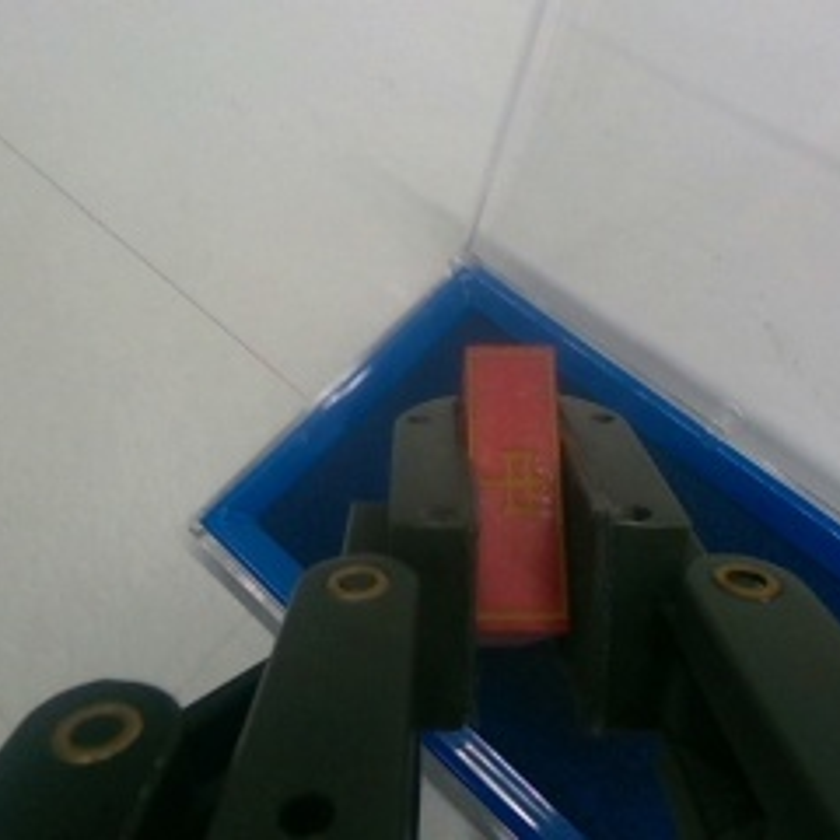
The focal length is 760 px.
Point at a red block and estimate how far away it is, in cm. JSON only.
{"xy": [505, 372], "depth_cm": 9.8}
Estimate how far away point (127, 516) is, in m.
0.17
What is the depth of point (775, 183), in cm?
20.0
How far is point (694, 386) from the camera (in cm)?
17.7
